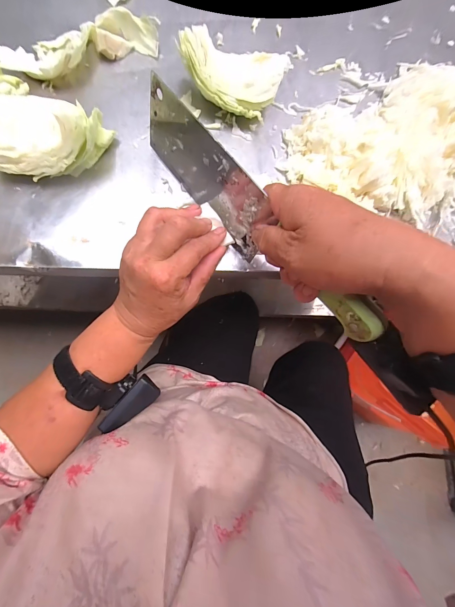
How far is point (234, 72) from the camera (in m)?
0.29
